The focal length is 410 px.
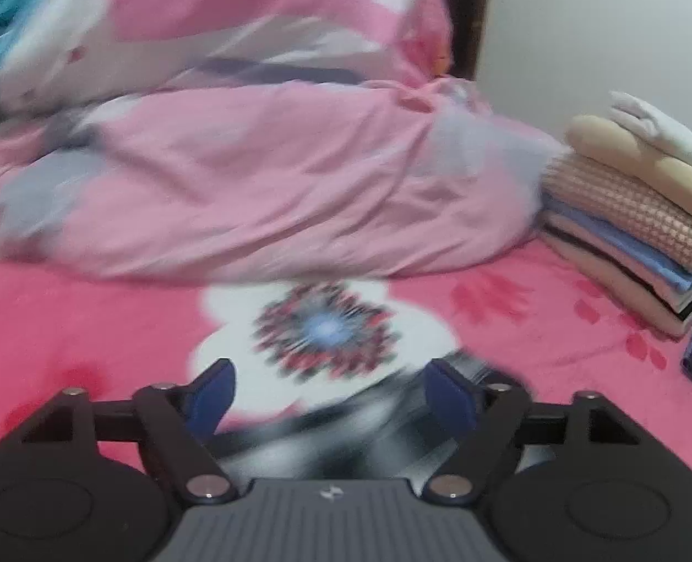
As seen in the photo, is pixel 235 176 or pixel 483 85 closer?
pixel 235 176

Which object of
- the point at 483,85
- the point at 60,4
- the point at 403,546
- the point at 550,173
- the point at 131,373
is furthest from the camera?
the point at 483,85

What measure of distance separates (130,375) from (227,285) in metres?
0.150

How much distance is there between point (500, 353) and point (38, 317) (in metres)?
0.487

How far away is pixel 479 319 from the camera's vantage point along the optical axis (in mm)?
444

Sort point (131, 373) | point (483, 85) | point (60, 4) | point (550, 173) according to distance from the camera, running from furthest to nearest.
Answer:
1. point (483, 85)
2. point (550, 173)
3. point (60, 4)
4. point (131, 373)

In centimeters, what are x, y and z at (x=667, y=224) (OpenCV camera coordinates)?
(41.1, -6.7, 40.2)

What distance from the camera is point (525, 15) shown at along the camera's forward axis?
1.459 m

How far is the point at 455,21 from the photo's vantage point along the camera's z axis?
1.872 m

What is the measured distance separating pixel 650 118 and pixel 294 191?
46.7cm

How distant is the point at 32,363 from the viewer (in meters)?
0.299

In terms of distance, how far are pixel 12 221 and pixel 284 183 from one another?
1.184 feet

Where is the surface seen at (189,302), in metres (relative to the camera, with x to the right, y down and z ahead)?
(-0.161, 0.023, 0.403)

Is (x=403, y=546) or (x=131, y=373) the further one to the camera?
(x=131, y=373)

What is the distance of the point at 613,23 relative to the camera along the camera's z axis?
1.082 meters

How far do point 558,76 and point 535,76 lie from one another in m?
0.133

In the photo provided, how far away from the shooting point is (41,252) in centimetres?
40.0

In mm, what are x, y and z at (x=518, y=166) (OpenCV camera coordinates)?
(270, -176, 585)

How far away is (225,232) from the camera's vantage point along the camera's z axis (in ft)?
1.454

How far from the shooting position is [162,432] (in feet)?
0.257

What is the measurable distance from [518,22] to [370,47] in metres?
1.510

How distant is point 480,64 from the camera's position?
1.817 metres

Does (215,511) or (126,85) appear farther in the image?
(126,85)
